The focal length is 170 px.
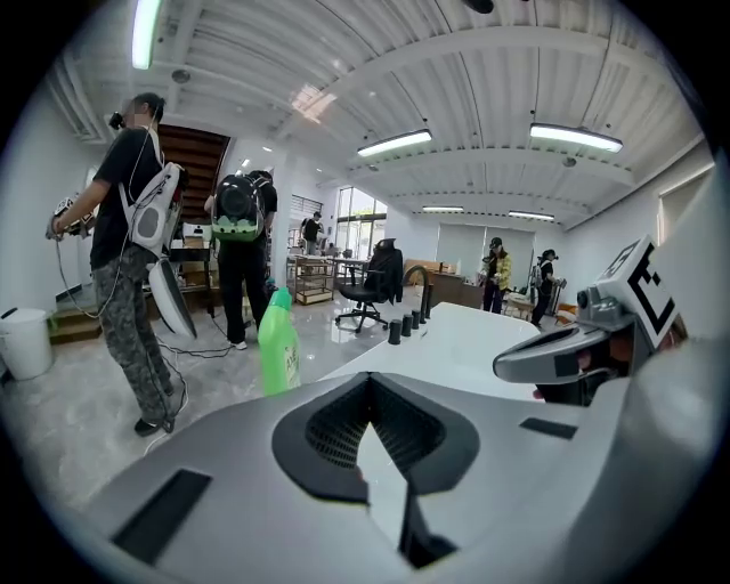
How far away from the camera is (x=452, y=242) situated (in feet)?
15.706

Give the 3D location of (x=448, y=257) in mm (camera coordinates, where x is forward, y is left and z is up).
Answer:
(4863, -2505, 988)

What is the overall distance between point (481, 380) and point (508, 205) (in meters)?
4.995

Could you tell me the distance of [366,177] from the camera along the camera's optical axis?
3698mm

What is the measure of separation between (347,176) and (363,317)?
3.235 m

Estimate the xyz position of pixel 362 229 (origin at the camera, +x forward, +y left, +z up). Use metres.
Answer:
(4.984, 0.117, 1.800)

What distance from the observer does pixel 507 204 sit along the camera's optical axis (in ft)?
10.969

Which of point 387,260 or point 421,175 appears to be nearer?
point 387,260

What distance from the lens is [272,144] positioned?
80.76 inches

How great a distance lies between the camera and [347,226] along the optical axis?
5.019 m

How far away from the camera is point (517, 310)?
10.543 feet

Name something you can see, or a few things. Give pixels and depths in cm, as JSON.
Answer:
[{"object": "bottle", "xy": [277, 342], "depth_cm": 21.6}]

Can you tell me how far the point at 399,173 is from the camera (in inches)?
131.33

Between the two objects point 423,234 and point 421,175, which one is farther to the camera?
point 423,234

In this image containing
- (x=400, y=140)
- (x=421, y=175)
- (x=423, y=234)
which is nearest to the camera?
(x=400, y=140)

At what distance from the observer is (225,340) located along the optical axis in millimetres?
1308

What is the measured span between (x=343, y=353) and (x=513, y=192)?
4722 mm

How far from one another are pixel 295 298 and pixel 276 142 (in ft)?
8.655
